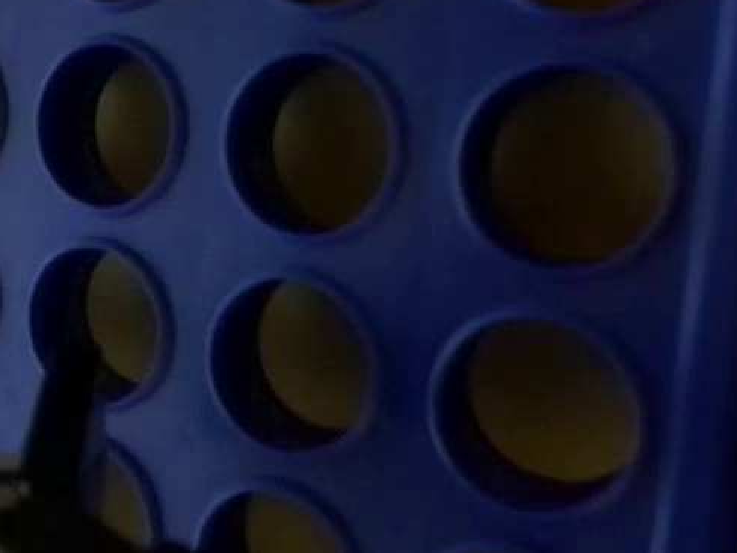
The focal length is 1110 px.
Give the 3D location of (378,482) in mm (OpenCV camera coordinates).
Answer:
(1, 27, 149)

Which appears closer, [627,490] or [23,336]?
[627,490]

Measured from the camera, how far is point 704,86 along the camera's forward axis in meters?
0.13

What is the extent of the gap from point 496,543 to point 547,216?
0.149ft

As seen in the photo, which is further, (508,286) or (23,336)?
(23,336)

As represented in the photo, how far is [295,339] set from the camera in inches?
6.67

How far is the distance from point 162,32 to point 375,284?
1.80 inches

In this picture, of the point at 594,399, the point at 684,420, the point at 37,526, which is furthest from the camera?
the point at 594,399

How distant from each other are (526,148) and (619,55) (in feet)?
0.10

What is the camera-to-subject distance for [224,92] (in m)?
0.15

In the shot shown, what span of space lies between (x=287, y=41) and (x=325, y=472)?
0.190ft

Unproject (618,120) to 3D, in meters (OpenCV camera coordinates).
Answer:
(0.032, -0.021, 0.153)

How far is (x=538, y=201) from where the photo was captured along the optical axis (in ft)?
0.52

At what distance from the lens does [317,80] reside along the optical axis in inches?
6.34

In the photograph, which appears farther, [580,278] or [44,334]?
[44,334]

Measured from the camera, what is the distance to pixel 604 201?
0.16 meters

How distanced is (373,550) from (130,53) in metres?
0.08

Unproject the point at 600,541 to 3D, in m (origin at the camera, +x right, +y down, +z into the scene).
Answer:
(0.027, 0.032, 0.140)

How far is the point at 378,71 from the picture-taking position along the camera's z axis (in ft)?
0.46

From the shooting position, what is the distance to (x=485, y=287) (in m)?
0.14

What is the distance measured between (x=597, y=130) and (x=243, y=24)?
0.162 feet

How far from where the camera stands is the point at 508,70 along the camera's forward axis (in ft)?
0.44

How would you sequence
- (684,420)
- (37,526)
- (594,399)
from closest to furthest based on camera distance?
1. (37,526)
2. (684,420)
3. (594,399)
